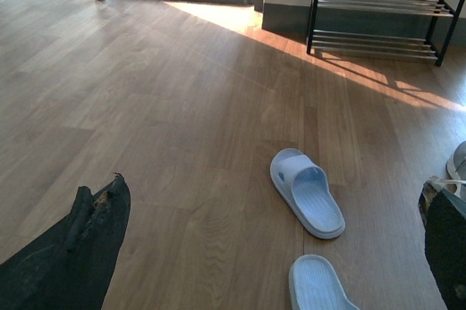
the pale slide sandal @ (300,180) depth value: 77.8 centimeters
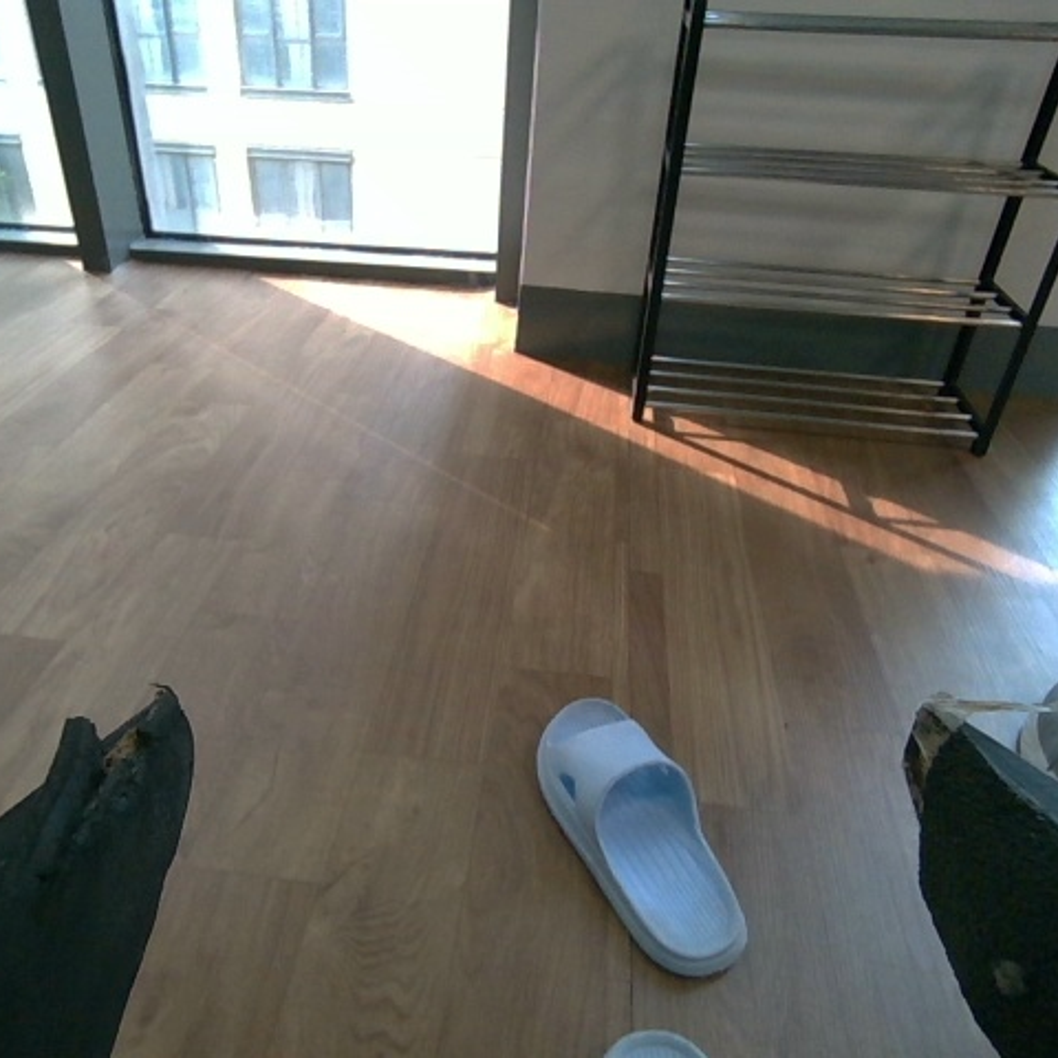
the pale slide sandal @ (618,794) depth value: 66.6 centimeters
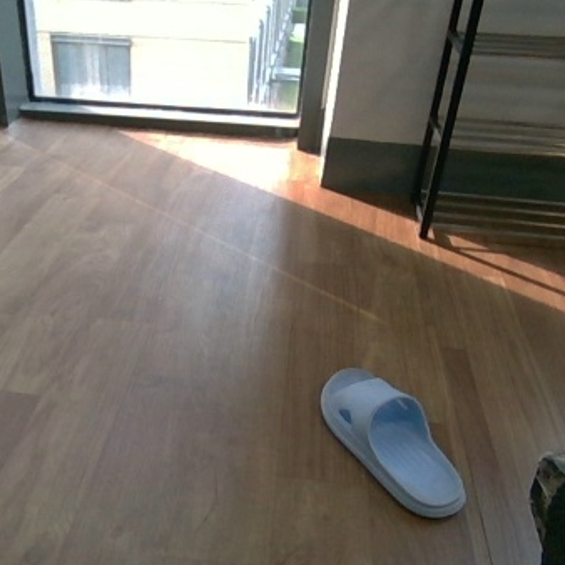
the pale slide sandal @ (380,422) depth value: 83.6 centimeters
